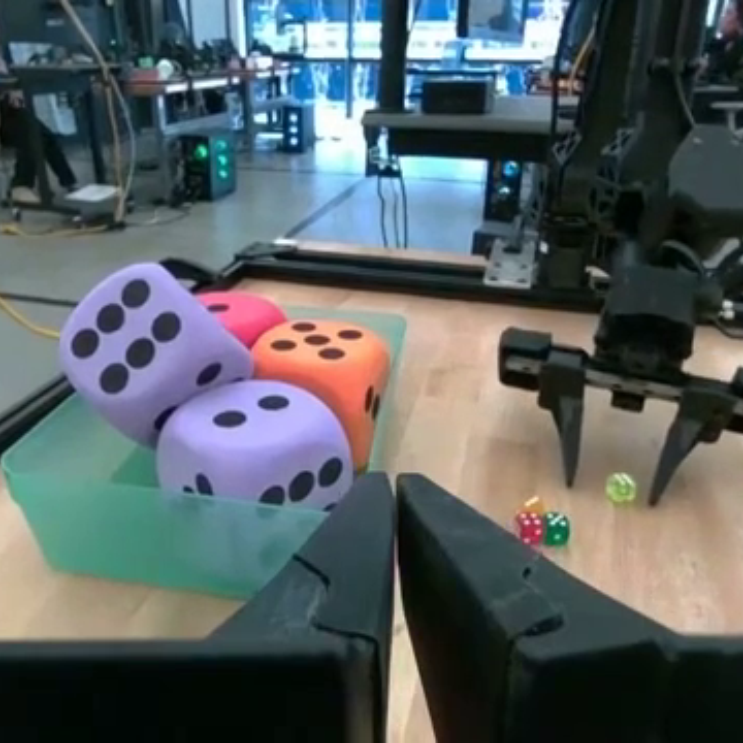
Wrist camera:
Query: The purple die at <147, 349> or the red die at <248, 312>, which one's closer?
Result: the purple die
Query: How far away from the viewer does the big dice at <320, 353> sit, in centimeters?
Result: 41.7 cm
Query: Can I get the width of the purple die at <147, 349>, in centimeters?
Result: 7.7 cm
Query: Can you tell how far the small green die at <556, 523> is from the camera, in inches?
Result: 15.2 in
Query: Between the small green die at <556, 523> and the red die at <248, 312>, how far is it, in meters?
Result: 0.244 m
